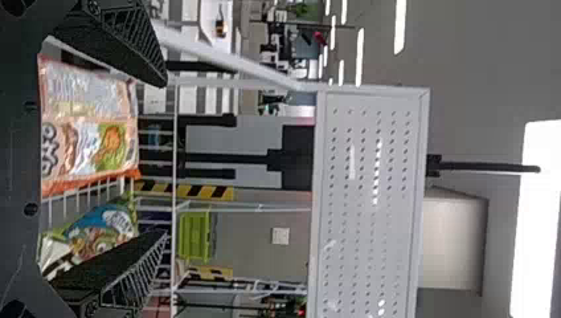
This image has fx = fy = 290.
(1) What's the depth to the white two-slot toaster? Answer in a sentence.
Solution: I don't see any white two-slot toaster in this image.
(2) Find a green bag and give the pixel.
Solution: column 98, row 232
